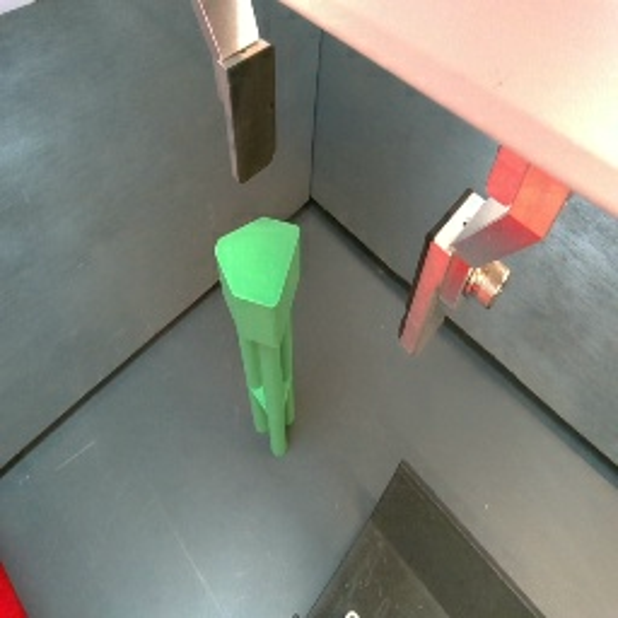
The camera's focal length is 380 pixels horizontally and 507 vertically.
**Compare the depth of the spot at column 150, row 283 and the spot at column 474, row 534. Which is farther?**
the spot at column 150, row 283

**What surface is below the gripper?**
A smooth dark grey floor

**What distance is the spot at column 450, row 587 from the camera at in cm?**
23.2 cm

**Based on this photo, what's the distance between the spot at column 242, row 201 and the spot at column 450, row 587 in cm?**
29.0 cm

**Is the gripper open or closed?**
The gripper is open, with its fingers apart.

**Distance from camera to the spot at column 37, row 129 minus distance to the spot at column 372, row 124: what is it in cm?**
-8.1 cm

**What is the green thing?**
It is a tall green object with an angular, flat-topped head on thin legs.

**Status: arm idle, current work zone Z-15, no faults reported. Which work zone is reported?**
Z-15

